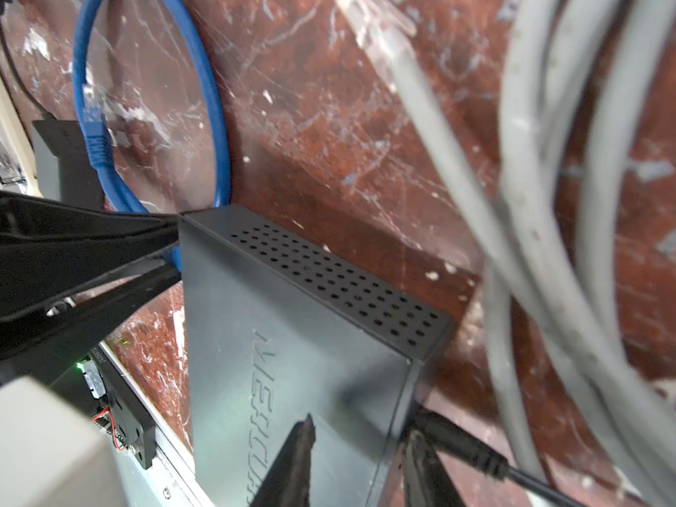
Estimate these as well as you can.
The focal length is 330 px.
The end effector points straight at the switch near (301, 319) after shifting 14mm to the left and 28mm up.
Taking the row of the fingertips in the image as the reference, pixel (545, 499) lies below it.
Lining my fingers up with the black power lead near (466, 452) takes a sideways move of 31mm to the right.
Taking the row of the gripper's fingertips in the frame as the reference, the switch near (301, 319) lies above it.
